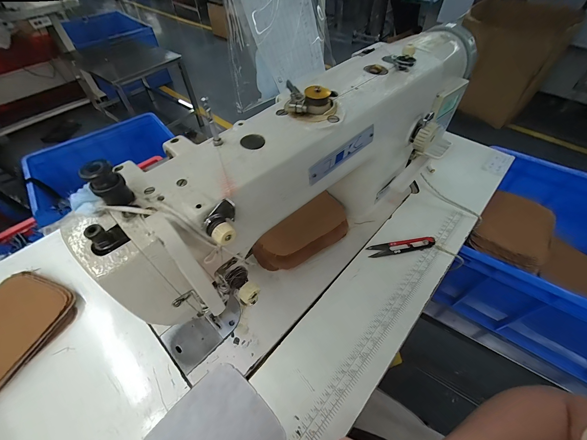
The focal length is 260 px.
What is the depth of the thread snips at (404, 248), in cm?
39.4
